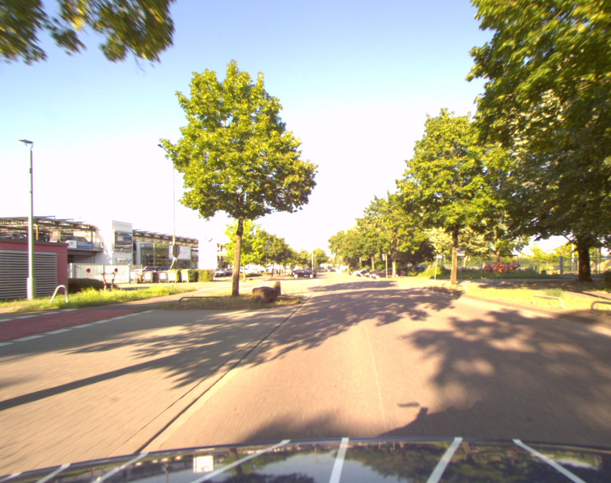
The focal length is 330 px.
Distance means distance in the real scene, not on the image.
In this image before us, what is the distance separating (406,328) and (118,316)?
9.32 m

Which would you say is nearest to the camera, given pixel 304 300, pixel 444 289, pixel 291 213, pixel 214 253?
pixel 304 300

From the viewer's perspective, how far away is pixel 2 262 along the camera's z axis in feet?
57.0

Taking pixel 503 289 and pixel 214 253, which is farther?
pixel 214 253

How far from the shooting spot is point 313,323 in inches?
394

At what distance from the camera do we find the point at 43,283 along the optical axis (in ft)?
62.9

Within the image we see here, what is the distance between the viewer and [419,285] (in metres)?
27.4

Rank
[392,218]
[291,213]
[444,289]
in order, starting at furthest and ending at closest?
[392,218] > [444,289] > [291,213]

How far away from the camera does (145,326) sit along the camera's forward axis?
961 centimetres

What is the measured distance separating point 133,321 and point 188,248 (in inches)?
2447

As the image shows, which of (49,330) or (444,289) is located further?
(444,289)

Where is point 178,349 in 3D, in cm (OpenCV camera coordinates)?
(-252, 222, 701)

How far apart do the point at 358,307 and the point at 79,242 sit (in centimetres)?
5224

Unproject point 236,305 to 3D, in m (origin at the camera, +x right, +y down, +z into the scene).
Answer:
(-2.72, 2.64, 13.84)

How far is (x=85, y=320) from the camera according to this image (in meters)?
10.9

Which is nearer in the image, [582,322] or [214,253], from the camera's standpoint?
[582,322]

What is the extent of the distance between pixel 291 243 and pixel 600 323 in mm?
72188

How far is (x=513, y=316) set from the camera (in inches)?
404

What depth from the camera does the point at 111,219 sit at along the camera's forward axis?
56555mm

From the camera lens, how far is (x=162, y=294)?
1846 cm

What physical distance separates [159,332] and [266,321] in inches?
119

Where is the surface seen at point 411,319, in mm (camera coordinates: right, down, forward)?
(3285, 2370, 9746)

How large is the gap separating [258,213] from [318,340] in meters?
9.10
